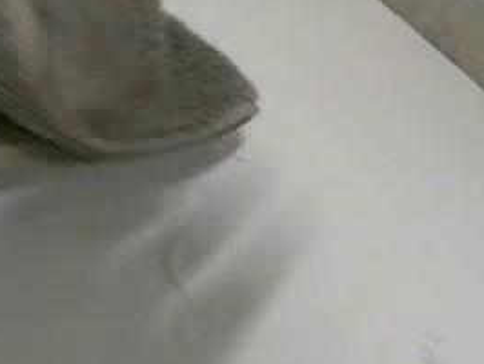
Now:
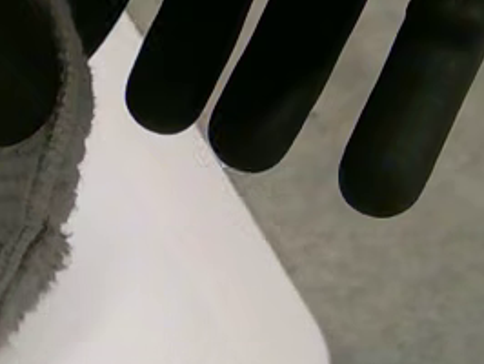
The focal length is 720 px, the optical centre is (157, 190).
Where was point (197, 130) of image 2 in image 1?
[477, 78]
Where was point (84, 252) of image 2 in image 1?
[454, 233]
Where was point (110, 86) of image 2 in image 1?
[376, 43]
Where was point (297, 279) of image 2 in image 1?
out of view
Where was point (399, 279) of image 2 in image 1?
out of view
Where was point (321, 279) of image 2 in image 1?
out of view
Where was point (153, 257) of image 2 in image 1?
out of view
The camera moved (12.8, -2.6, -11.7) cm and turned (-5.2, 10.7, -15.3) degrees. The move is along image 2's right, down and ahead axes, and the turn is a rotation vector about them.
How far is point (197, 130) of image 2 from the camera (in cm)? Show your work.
Match in image 1: (477, 78)
Lens distortion: small
With the camera's turn undone = (477, 78) rotated by (5.2, -10.7, 15.3) degrees = (356, 87)
Shift in x = 356 − 197 = 159 px
Pixels from centre = 356 − 157 = 199 px
Depth = (focal length × move right − pixels from centre × move ahead) / shift = (720 × 12.8 − 199 × (-11.7)) / 159 = (9216 − (-2328.3)) / 159 = 11544.3 / 159 = 72.6 cm
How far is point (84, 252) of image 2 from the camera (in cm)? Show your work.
Match in image 1: (454, 233)
Lens distortion: small
With the camera's turn undone = (454, 233) rotated by (5.2, -10.7, 15.3) degrees = (295, 223)
Shift in x = 295 − 84 = 211 px
Pixels from centre = 295 − 157 = 138 px
Depth = (focal length × move right − pixels from centre × move ahead) / shift = (720 × 12.8 − 138 × (-11.7)) / 211 = (9216 − (-1614.6)) / 211 = 10830.6 / 211 = 51.3 cm
